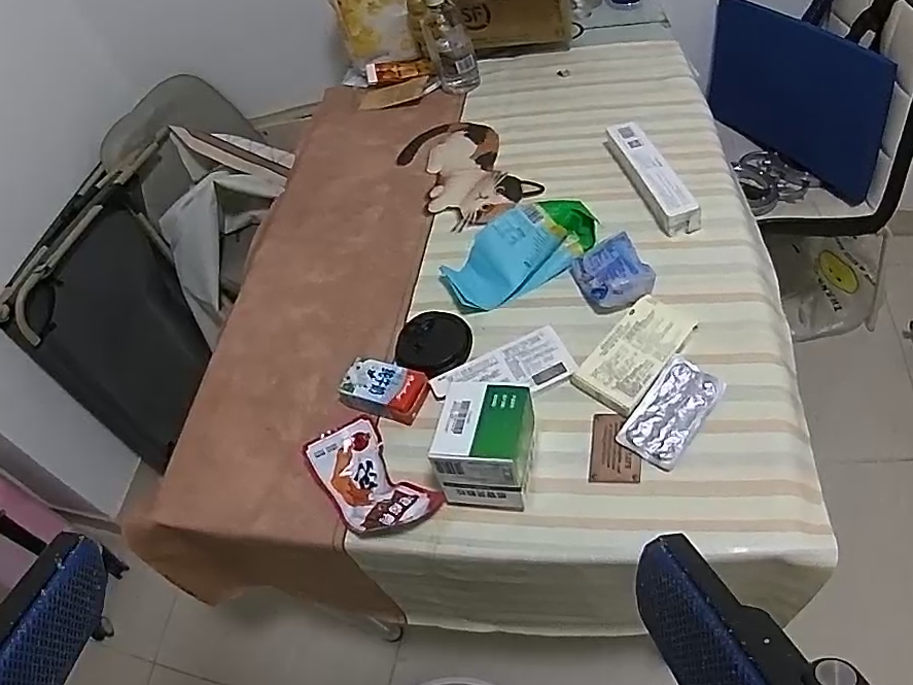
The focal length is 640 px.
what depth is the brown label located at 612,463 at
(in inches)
22.1 inches.
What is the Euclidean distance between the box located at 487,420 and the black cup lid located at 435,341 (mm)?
199 millimetres.
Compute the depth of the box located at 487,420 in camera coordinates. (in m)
0.527 metres.
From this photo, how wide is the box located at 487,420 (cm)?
8.1 centimetres.
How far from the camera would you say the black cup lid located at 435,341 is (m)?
0.711 metres.
